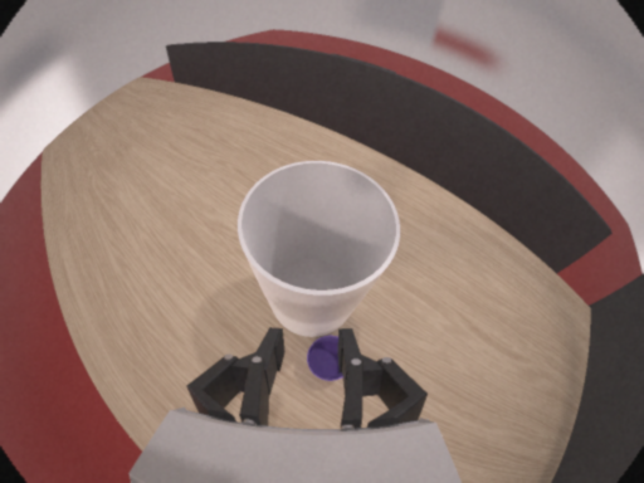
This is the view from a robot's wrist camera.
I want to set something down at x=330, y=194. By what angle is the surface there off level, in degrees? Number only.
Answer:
90
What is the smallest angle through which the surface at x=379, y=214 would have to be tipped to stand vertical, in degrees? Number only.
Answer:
0
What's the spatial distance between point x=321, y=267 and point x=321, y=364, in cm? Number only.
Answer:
12.0
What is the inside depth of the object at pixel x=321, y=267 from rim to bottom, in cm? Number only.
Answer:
15.8
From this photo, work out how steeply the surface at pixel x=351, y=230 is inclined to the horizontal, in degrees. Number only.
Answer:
90
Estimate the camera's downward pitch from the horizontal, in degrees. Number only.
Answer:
59
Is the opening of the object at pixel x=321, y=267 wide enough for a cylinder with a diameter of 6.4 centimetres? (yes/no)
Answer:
Yes
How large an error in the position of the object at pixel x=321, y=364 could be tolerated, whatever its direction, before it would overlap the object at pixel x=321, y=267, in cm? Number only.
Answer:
0.5
